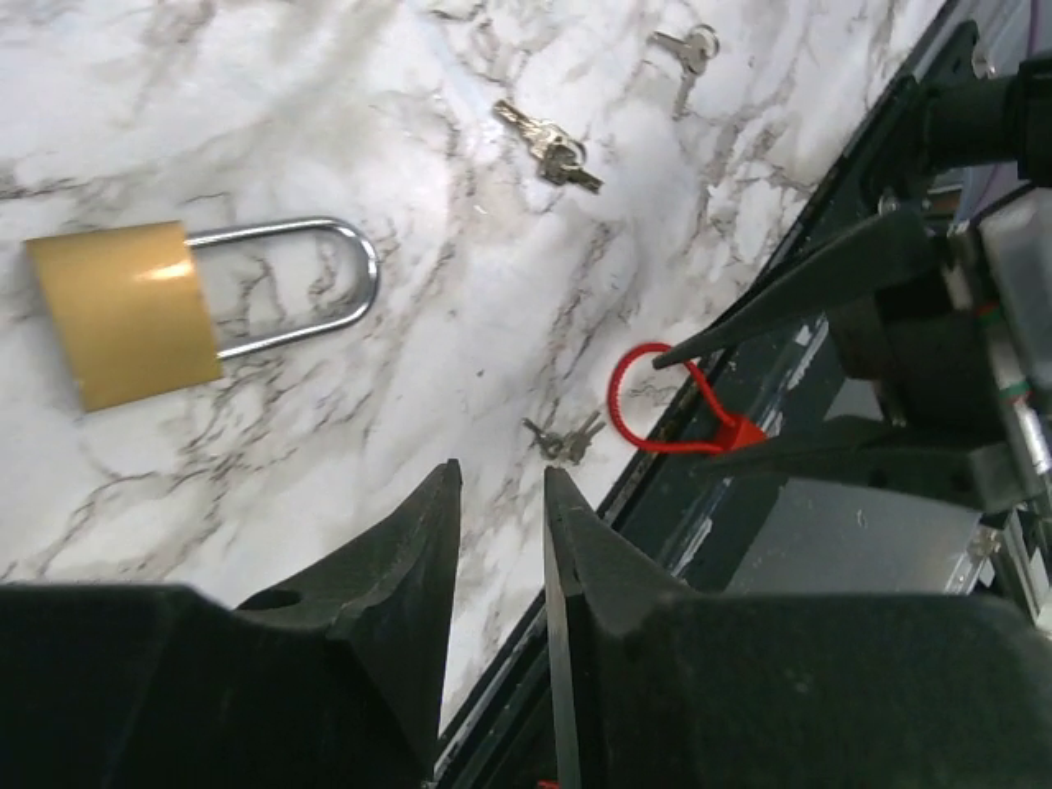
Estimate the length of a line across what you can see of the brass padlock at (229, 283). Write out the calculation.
Actual span ≈ 11.2 cm
Edge pixels: (58, 326), (374, 247)
Span in the image = sqrt((374 - 58)^2 + (326 - 247)^2) = 326 px
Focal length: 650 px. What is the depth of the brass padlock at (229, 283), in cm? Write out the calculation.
Depth = focal length * actual span / span in the image = 650 * 11.2 / 326 = 22.3 cm
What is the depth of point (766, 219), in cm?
42.6
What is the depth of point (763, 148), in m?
0.411
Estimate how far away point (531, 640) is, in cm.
37.0
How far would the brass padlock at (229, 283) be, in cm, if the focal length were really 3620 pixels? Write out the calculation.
Depth = focal length * actual span / span in the image = 3620 * 11.2 / 326 = 124.4 cm
